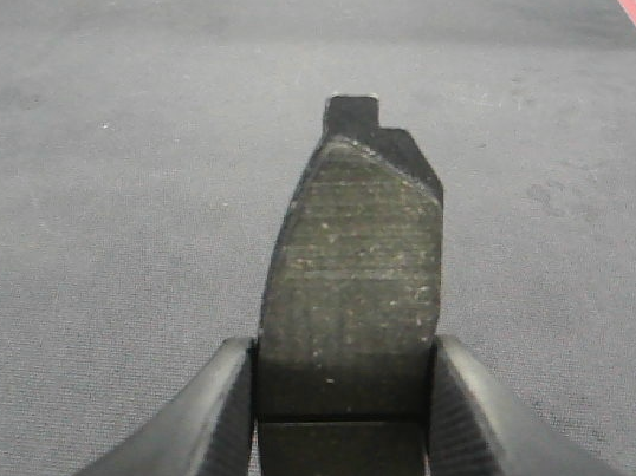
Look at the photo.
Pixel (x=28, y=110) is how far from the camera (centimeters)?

60.4 centimeters

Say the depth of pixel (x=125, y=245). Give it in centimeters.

45.8 centimeters

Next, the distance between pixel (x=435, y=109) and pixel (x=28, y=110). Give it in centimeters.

41.5 centimeters

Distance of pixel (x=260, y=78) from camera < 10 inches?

no

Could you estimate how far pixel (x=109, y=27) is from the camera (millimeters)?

754 millimeters

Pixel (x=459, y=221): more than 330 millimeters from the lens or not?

yes

